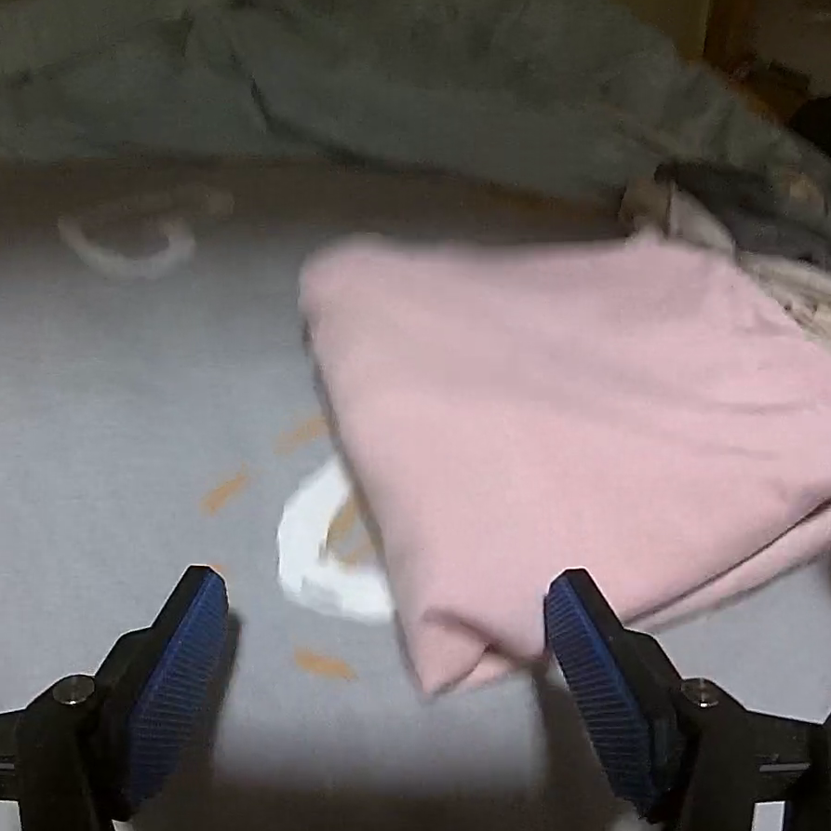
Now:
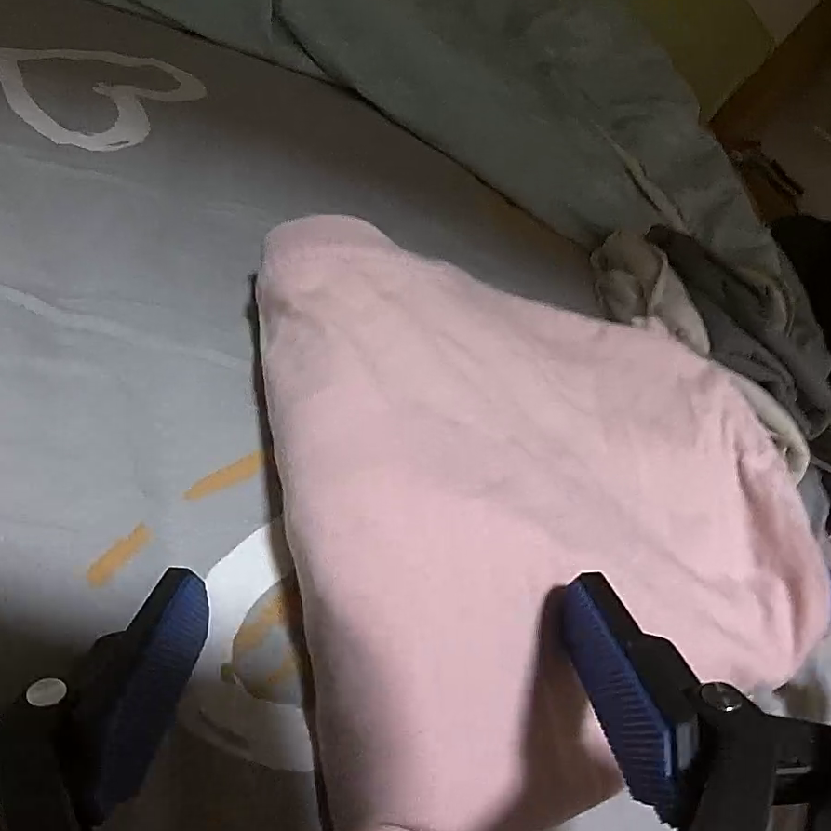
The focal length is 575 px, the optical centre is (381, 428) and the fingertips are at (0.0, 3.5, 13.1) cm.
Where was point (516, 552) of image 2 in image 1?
[540, 430]
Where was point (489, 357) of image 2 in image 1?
[497, 302]
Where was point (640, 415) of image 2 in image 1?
[643, 306]
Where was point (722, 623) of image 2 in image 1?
[749, 446]
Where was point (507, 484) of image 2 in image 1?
[524, 384]
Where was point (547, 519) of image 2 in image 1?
[564, 400]
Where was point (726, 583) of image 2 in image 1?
[748, 411]
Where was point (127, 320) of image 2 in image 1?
[210, 364]
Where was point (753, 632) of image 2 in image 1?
[784, 448]
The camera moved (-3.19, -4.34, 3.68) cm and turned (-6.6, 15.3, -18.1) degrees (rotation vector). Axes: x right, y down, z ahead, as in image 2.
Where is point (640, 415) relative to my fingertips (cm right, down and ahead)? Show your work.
In image 1: (643, 306)
Lens distortion: large, but it mostly cancels out here
With the camera's turn undone = (643, 306) rotated by (6.6, -15.3, 18.1) degrees = (512, 309)
Disparity in x = 512 - 640 = -128 px
Pixels from centre = 512 - 381 = 131 px
Depth = (focal length * move right - pixels from centre * move ahead) / disparity = (575 * (-3.19) - 131 * 3.68) / (-128) = (-1834.25 - 482.08) / (-128) = -2316.33 / (-128) = 18.1 cm
Right of the camera ≈ 8.7 cm
Down from the camera ≈ -0.4 cm
From the fingertips = (right, down, depth) - fingertips = (8.7, -0.4, 18.1) - (0.0, 3.5, 13.1) = (8.7, -3.9, 5.0) cm
Would the fingertips close on that exact spot? no
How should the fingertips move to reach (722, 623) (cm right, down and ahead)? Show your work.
In image 1: (749, 446)
Lens distortion: too large to triangulate
Estimated depth ≈ 13.6 cm
Right of the camera ≈ 9.7 cm
Down from the camera ≈ 5.6 cm
From the fingertips = (right, down, depth) - fingertips = (9.7, 5.6, 13.6) - (0.0, 3.5, 13.1) = (9.7, 2.1, 0.5) cm
Would the fingertips close on that exact spot? no
